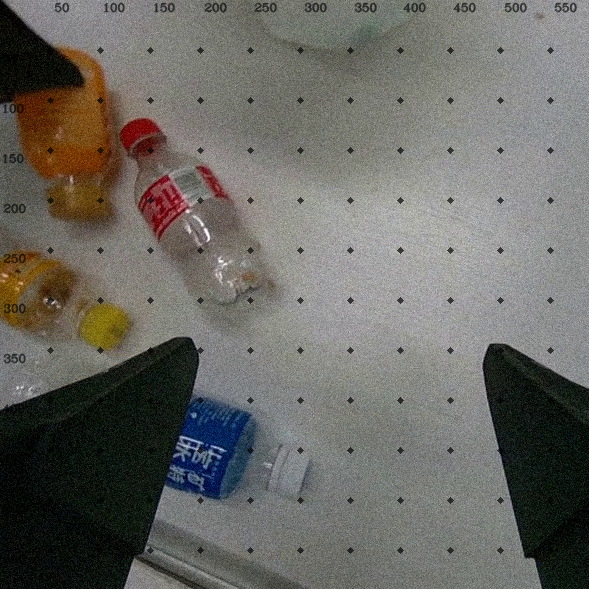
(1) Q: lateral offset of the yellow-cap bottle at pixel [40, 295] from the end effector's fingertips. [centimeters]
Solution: 22.6 cm to the left
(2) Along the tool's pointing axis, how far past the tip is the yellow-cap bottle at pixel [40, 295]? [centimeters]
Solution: 13.9 cm
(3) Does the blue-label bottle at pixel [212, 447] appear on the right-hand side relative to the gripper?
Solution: no
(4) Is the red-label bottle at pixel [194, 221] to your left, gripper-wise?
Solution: yes
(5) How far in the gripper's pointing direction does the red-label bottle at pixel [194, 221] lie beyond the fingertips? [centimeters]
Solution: 16.9 cm
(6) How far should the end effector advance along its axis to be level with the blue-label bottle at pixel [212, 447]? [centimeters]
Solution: 3.9 cm
